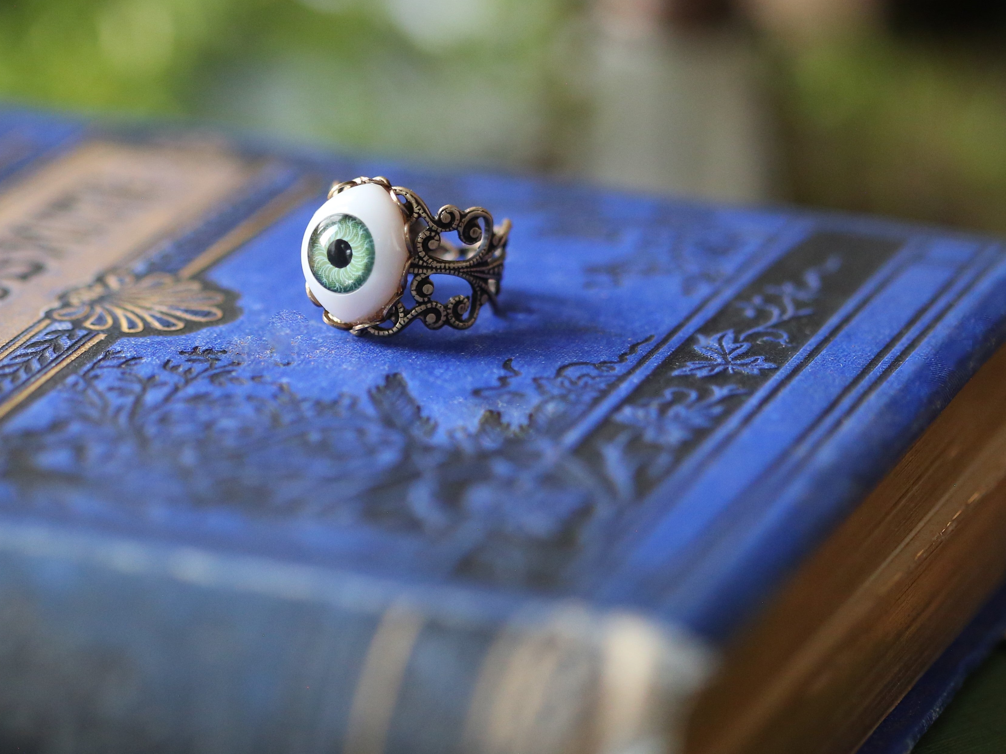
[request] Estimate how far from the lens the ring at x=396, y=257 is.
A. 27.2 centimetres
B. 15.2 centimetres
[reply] A. 27.2 centimetres
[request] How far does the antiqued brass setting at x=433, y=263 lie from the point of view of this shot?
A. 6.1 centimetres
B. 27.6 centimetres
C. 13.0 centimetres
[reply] B. 27.6 centimetres
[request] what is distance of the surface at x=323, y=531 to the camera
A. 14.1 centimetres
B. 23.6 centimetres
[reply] B. 23.6 centimetres
